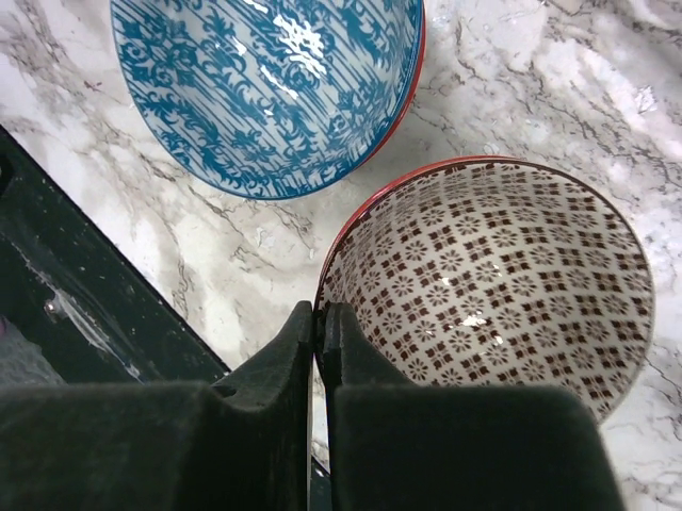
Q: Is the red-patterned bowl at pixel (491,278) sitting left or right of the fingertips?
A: Right.
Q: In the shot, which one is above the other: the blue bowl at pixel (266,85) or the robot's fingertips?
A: The blue bowl at pixel (266,85).
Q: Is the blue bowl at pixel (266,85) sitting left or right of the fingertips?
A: Left.
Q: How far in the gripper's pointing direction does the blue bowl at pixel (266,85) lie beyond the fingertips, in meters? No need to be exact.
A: 0.10 m.
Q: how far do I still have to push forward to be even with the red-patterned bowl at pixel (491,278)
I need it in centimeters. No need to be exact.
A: 3 cm.
